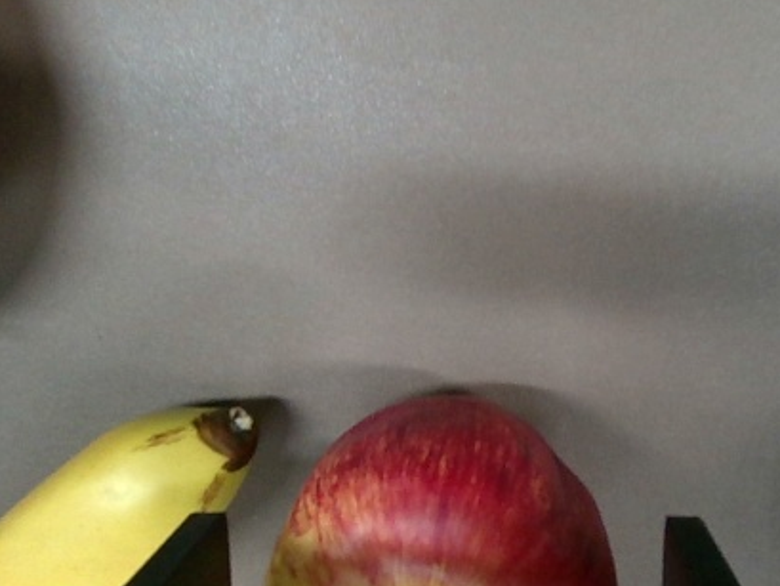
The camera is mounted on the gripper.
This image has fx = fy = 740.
If the box drawn around the apple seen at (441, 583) is expanded until it covers the banana too, which vertical edge of the box stays where it was, the right or left one?
Answer: Right
If the robot exchanged the positions of the apple and the banana, would the banana appear on the right or left of the apple?
Answer: Right
